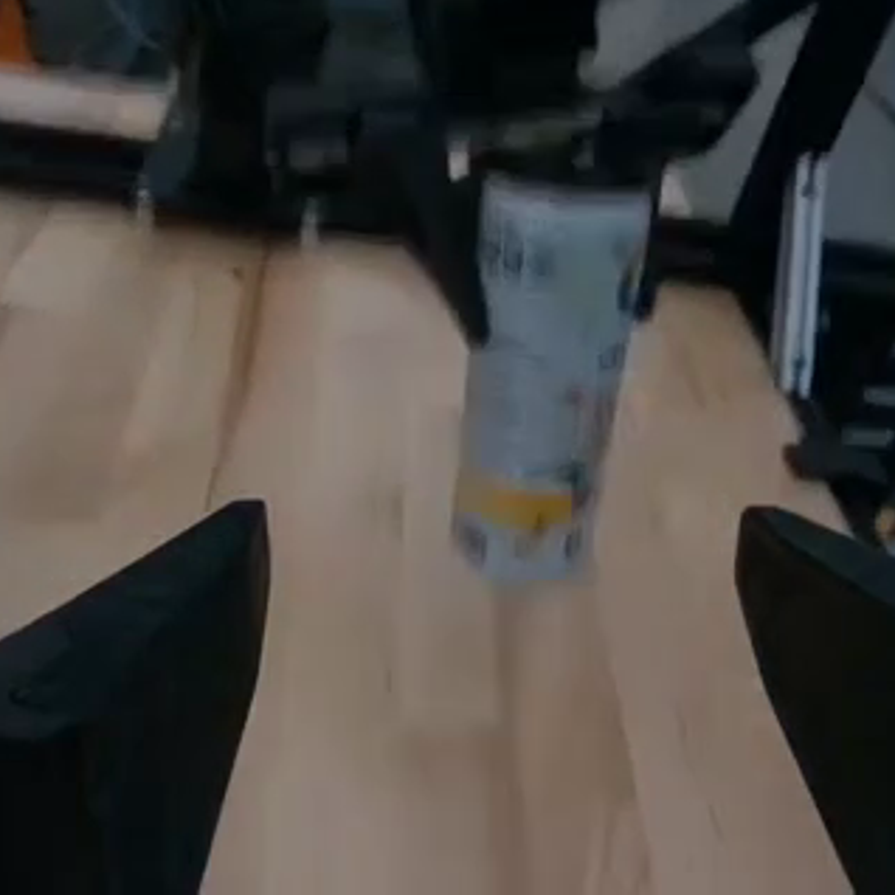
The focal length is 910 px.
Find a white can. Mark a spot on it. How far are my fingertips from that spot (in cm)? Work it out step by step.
Where the fingertips would meet: at (527, 556), depth ≈ 11.0 cm
White can: at (564, 232), depth ≈ 29.1 cm
Ahead = object depth − fingertip depth = 29.1 − 11.0 = 18.1 cm
Right of the fingertips ≈ 2.9 cm
Down from the fingertips ≈ -7.2 cm
Total distance = √(ahead² + right² + down²) = √(18.1² + 2.9² + (-7.2)²) = 19.7 cm
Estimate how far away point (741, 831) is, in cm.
35.2
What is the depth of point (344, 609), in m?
0.399
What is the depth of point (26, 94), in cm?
70.8
